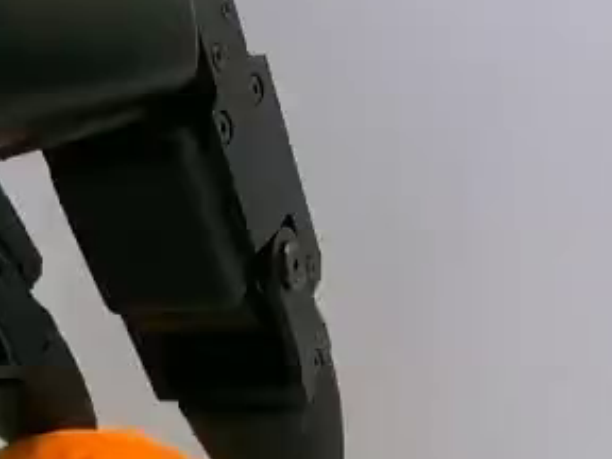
The camera depth at the point at (372, 447) is 47 centimeters.
Along the camera's viewing axis, the point at (307, 37) is 46 centimeters out.
Seen from the camera, the point at (309, 92) lies at a depth of 46 centimeters.
